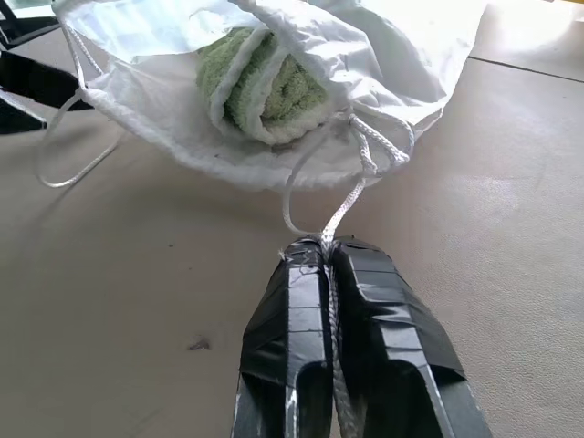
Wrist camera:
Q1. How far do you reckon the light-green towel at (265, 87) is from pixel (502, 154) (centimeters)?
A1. 10.9 centimeters.

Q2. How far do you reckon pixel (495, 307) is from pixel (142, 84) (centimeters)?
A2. 18.8 centimeters.

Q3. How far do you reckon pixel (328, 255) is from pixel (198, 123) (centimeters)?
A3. 12.3 centimeters.

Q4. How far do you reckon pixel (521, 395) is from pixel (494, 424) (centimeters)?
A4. 1.2 centimeters.

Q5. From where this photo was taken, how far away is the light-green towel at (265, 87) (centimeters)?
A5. 14.7 centimeters.

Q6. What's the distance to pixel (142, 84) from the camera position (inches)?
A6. 7.4 inches.

